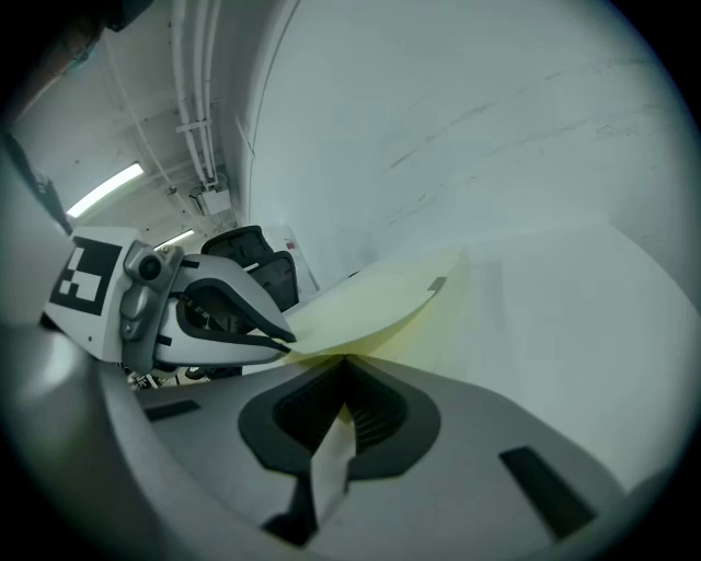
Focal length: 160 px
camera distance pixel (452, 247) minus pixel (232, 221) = -3.77 meters.
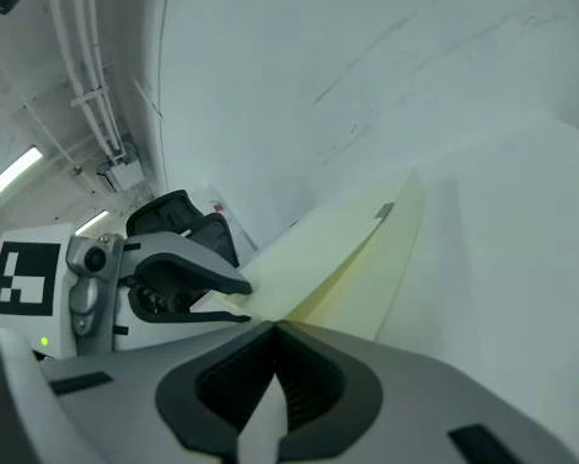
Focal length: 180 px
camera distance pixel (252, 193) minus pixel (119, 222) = -2.65 meters.
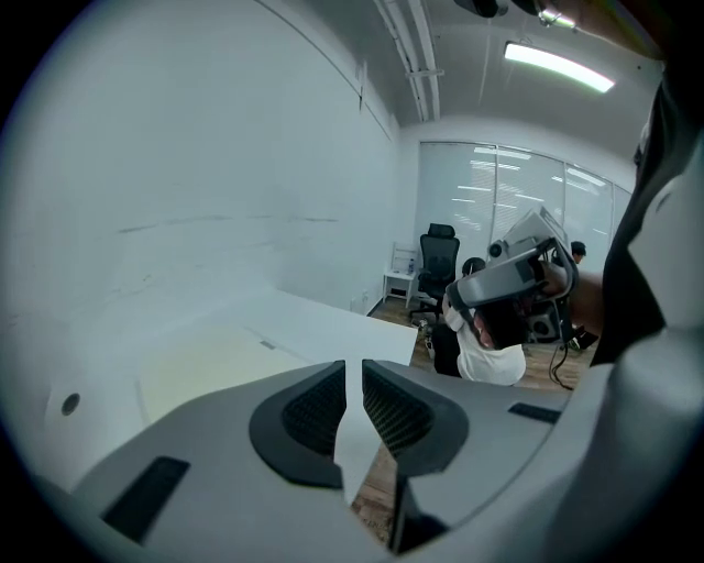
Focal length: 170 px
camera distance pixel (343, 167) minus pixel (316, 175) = 0.21 meters.
